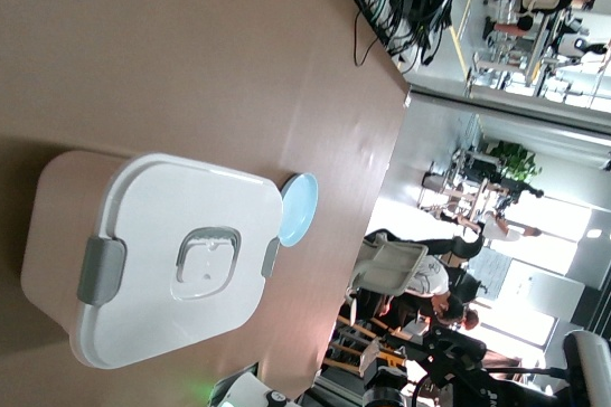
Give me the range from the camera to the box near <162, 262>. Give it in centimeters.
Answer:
Estimated at 47.4 cm.
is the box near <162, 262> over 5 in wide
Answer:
Yes.
